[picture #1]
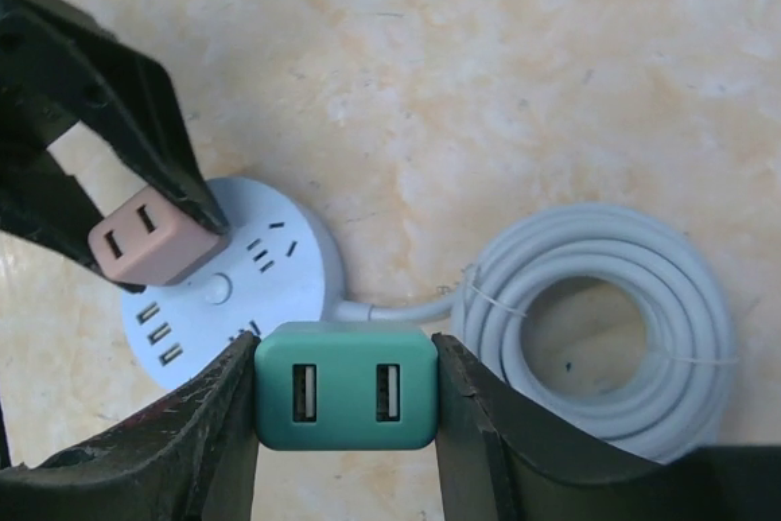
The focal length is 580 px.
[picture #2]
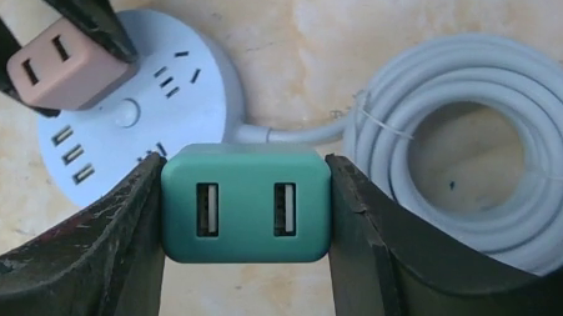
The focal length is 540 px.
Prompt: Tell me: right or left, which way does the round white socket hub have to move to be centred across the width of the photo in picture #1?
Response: right

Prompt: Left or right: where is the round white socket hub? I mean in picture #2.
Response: left

